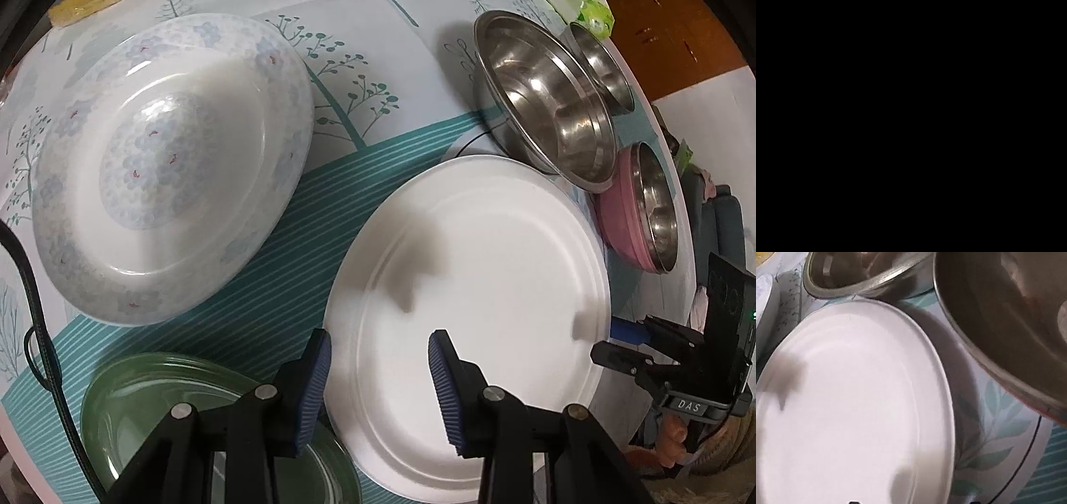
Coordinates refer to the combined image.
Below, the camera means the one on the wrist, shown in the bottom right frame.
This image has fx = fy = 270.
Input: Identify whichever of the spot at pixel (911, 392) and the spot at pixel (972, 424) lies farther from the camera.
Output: the spot at pixel (911, 392)
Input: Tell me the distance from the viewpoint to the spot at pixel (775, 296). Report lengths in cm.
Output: 26.9 cm
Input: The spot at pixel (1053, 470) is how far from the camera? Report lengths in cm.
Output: 10.2 cm
